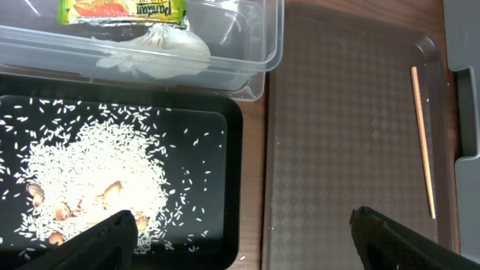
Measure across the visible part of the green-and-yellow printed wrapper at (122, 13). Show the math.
Actual span ≈ 13.4 cm
Edges: (58, 13), (185, 13)
Span in pixels = 185 - 58 = 127 px
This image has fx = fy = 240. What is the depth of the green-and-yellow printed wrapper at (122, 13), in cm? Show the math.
Distance from the camera = focal length * actual span / span in pixels = 240 * 13.4 / 127 = 25.3 cm
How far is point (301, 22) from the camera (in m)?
0.36
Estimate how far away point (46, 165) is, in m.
0.26
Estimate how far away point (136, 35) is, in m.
0.28
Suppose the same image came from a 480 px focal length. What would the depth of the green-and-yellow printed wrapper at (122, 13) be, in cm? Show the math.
Distance from the camera = focal length * actual span / span in pixels = 480 * 13.4 / 127 = 50.6 cm
